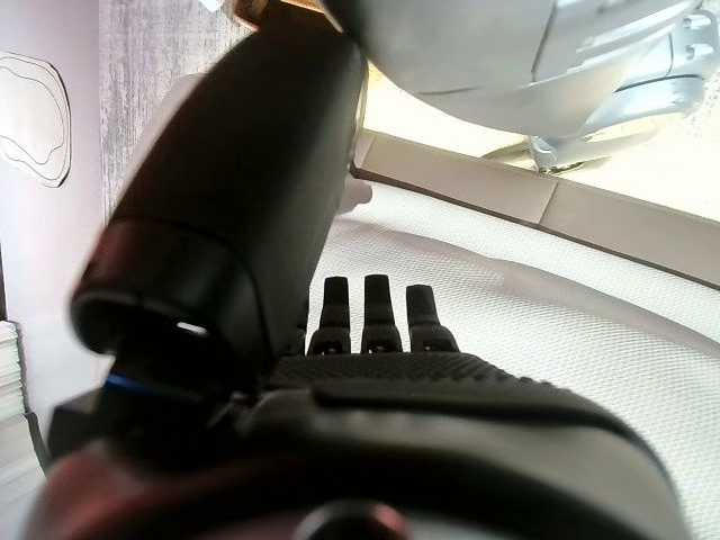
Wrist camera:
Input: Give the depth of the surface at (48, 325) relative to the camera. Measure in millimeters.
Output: Approximately 2145 millimeters.
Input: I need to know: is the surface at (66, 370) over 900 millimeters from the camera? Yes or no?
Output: yes
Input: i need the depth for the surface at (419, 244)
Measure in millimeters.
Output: I'd estimate 367 millimeters.
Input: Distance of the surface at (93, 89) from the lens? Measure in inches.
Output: Its depth is about 55.0 inches.
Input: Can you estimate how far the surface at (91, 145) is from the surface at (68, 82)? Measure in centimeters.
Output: About 28.9 centimeters.
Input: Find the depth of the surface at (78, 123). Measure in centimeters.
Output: It's about 150.7 centimeters away.
